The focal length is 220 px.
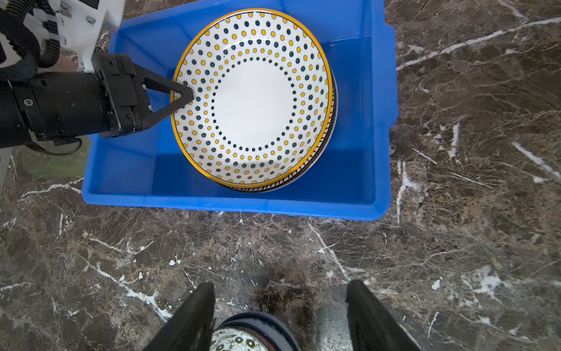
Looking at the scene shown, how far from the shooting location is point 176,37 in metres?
0.319

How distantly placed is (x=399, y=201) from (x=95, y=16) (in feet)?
1.223

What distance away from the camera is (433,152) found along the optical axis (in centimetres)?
25.9

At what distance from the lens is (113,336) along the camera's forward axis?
36.0 centimetres

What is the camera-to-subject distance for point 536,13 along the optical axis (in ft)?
0.803

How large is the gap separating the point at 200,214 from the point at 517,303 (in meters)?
0.382

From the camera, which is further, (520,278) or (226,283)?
(226,283)

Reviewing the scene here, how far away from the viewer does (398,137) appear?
0.272m

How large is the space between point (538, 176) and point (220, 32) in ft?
1.280

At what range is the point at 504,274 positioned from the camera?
0.226 metres

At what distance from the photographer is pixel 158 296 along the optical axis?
0.345m

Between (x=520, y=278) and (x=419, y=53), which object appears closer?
(x=520, y=278)

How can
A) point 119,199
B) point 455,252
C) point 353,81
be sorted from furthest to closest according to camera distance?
1. point 353,81
2. point 119,199
3. point 455,252

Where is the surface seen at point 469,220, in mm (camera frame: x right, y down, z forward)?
(206, 45, 240)

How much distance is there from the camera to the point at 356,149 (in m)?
0.281

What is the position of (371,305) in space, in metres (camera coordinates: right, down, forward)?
(0.031, 0.042, 0.077)

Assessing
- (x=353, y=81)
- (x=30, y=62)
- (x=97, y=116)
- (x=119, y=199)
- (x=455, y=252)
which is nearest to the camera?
(x=30, y=62)

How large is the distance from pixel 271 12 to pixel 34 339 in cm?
64.9

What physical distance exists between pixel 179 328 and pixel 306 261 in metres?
0.234

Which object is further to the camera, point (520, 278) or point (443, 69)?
point (443, 69)

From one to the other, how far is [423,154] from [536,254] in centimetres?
13.5

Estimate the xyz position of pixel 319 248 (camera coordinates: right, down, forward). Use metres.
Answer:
(0.049, 0.086, 0.284)

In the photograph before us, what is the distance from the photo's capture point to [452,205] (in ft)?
0.810
